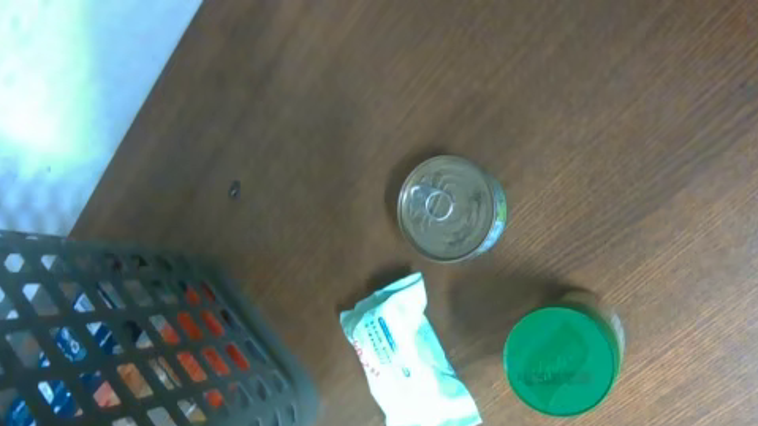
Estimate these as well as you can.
Q: I need the actual distance from the tuna can at 451,200 to the packet at 420,393, not the on-screen one.
A: ~0.14 meters
Q: Does the tuna can at 451,200 surpass 0.056 meters in width?
A: Yep
